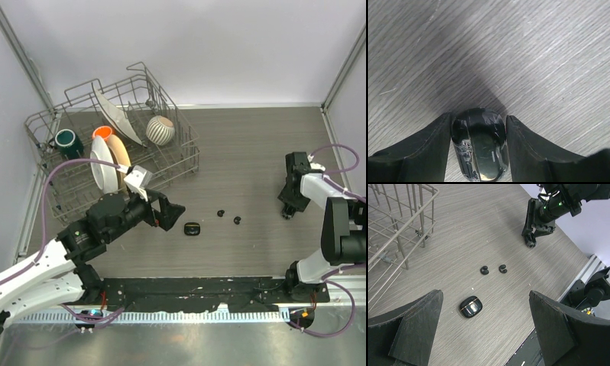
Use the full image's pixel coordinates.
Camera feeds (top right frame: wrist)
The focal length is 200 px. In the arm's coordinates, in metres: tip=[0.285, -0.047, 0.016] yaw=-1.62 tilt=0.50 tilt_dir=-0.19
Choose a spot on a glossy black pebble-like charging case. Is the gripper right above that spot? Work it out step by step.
Glossy black pebble-like charging case: at (481, 144)
Where the gripper would land: (477, 119)
Error right in the picture ≈ 0.001 m
Error up in the picture ≈ -0.009 m
Picture right, in the arm's axes = (cos(yaw), sin(yaw)) = (cos(-1.62), sin(-1.62)) = (-0.049, -0.999)
Picture up, in the arm's axes = (-sin(yaw), cos(yaw)) = (0.999, -0.049)
Move = error right · picture right + error up · picture up = 0.001 · (-0.049, -0.999) + (-0.009) · (0.999, -0.049) = (-0.009, -0.001) m
Target = tip + move = (0.285, -0.047) + (-0.009, -0.001) = (0.276, -0.048) m
Length of the move = √((-0.009)² + (-0.001)²) = 0.009 m
Lined up (within 0.02 m)? 0.009 < 0.02, so yes
